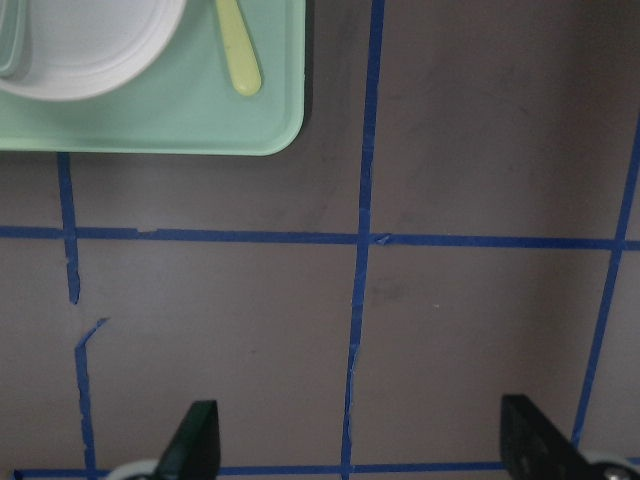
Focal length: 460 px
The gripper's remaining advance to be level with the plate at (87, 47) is 203 mm.
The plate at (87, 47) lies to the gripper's left.
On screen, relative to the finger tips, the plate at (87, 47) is higher.
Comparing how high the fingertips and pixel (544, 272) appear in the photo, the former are lower.
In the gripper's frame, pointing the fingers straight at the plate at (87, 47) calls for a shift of 189 mm left and 182 mm up.
